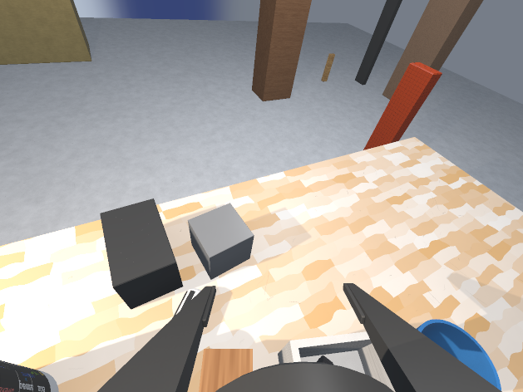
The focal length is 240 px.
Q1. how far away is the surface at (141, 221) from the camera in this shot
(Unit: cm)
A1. Around 28.5 centimetres.

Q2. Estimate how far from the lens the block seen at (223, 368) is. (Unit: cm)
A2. The depth is 21.7 centimetres.

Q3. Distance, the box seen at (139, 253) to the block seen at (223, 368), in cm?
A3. ~14.0 centimetres

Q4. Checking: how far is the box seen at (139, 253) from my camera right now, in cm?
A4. 25.8 centimetres from the camera.

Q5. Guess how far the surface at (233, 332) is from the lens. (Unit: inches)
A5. Around 10.9 inches.

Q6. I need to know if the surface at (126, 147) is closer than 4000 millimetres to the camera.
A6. Yes.

